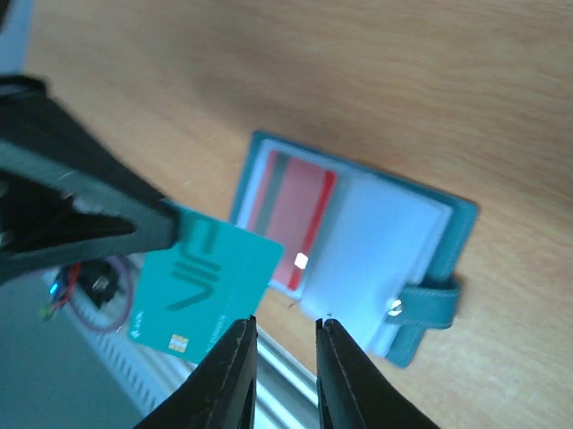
Q: If a second camera were placed far out along the first camera's view direction, facing back at it, which object would it see as more distant, the teal card at column 208, row 288 or the red card at column 295, row 210?
A: The teal card.
Q: If the photo were cut along a vertical line running between the red card at column 295, row 210 and the teal card at column 208, row 288, which piece would hold the red card at column 295, row 210, the right or left one?
A: Right.
Q: Answer false or true: the teal card at column 208, row 288 is to the left of the red card at column 295, row 210.
A: True.
